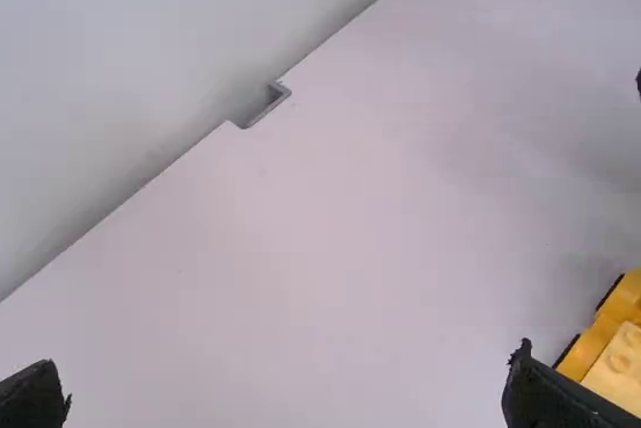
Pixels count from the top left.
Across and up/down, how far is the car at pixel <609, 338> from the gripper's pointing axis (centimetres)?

17.6 cm right, 9.1 cm down

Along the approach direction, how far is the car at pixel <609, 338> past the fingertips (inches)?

about 4.6 in

